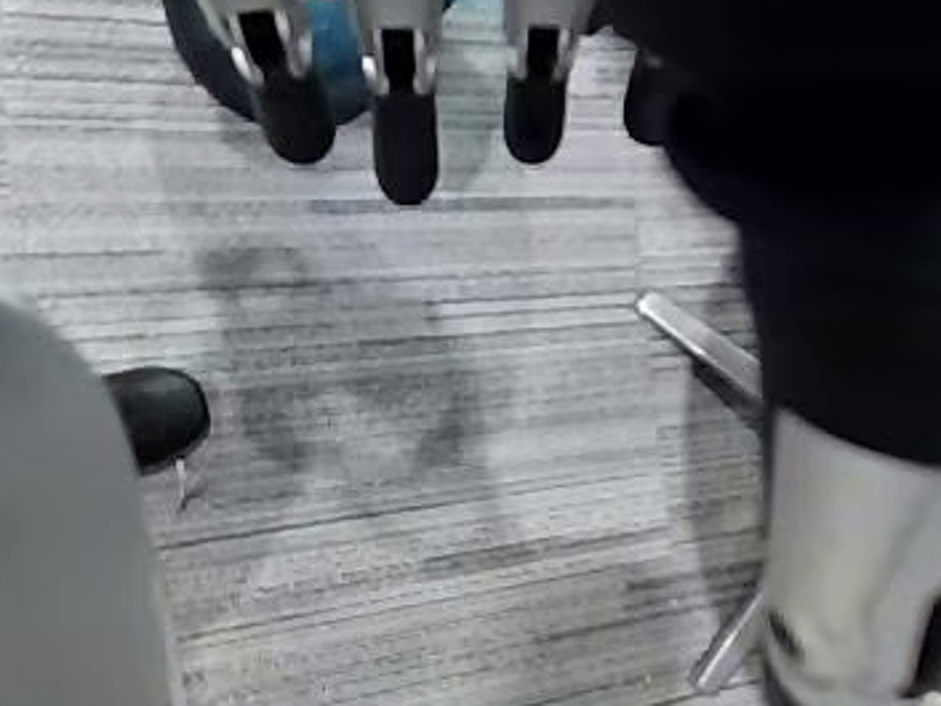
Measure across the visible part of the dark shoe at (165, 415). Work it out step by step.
Real size ≈ 6.2 cm
Edge pixels: (148, 368), (180, 456)
Apparent size = √((180 − 148)² + (456 − 368)²) = 94 px
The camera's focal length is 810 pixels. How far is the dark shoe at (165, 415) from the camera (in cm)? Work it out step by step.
Depth = focal length × real size ÷ apparent size = 810 × 6.2 ÷ 94 = 53.4 cm
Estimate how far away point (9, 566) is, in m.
0.133
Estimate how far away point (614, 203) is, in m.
0.691
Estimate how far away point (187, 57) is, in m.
0.564
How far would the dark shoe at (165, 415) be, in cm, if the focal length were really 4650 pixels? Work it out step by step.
Depth = focal length × real size ÷ apparent size = 4650 × 6.2 ÷ 94 = 306.7 cm
